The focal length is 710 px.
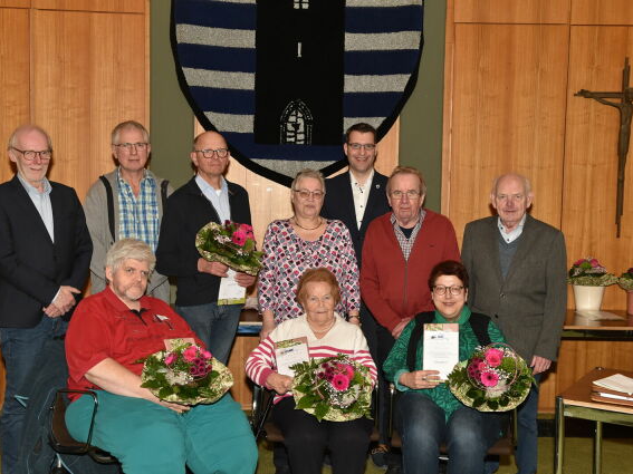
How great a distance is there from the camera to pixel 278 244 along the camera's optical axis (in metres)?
4.05

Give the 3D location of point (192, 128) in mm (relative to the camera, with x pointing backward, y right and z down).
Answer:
(-5463, -960, -838)

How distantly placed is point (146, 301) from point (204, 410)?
2.09 ft

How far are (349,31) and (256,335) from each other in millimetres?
2430

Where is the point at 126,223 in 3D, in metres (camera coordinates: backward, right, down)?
(-4.18, -1.13, -0.08)

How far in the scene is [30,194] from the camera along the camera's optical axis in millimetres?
3918

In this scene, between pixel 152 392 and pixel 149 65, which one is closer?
pixel 152 392

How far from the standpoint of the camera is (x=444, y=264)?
370 centimetres

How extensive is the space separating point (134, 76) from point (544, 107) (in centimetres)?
318

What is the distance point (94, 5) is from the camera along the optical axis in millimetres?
5288

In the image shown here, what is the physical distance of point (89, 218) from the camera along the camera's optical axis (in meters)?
4.18

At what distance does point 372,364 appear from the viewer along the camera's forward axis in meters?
3.65

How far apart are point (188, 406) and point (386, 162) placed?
9.49 feet

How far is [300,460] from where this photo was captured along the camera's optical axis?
342cm

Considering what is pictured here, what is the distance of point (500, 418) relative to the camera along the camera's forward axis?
357 centimetres

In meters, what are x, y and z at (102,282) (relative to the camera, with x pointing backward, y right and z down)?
(-4.26, -1.30, 0.28)

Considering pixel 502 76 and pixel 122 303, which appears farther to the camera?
pixel 502 76

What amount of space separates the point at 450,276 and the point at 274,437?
121cm

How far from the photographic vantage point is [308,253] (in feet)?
13.2

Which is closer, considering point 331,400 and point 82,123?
point 331,400

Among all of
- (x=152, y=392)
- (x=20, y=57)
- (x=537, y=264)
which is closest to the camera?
(x=152, y=392)

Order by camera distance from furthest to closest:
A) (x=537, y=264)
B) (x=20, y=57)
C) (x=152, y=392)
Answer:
(x=20, y=57), (x=537, y=264), (x=152, y=392)

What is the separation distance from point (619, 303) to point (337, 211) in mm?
2707
